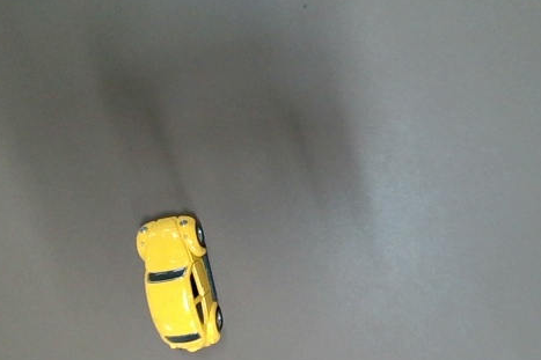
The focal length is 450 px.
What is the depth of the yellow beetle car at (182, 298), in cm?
33.7
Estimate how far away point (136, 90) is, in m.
0.319
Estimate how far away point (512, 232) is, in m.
0.311
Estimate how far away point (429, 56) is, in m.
0.293
